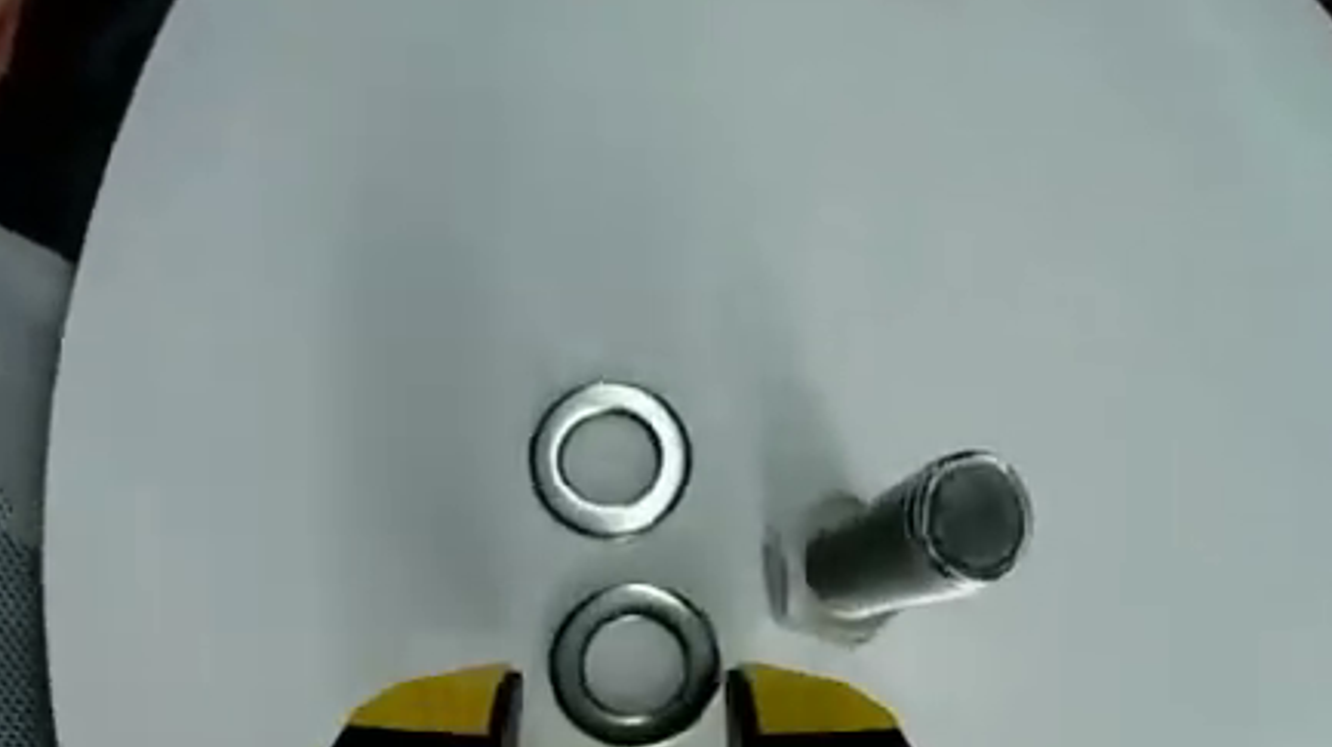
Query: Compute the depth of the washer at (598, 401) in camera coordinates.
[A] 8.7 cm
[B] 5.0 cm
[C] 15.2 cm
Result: C
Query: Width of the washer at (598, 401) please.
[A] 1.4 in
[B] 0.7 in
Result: A
